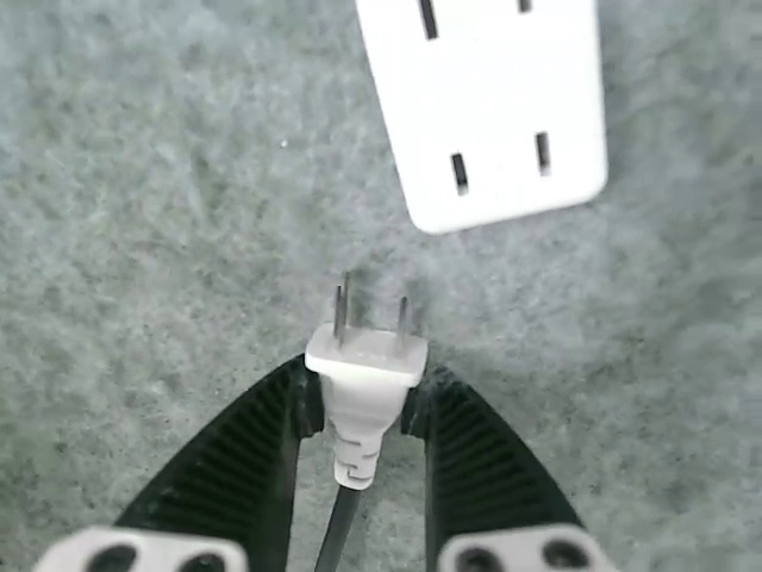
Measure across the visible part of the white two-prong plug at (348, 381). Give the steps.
Real size ≈ 2.3 cm
Edge pixels: (304, 360), (402, 407)
Size in the image = √((402 − 304)² + (407 − 360)²) = 109 px
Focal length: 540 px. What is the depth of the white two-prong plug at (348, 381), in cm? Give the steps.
Depth = focal length × real size ÷ size in the image = 540 × 2.3 ÷ 109 = 11.4 cm
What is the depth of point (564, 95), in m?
0.07
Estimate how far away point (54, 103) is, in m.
0.10
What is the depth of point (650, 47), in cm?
8.6
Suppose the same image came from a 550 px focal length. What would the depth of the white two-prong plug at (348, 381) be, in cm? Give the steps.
Depth = focal length × real size ÷ size in the image = 550 × 2.3 ÷ 109 = 11.6 cm
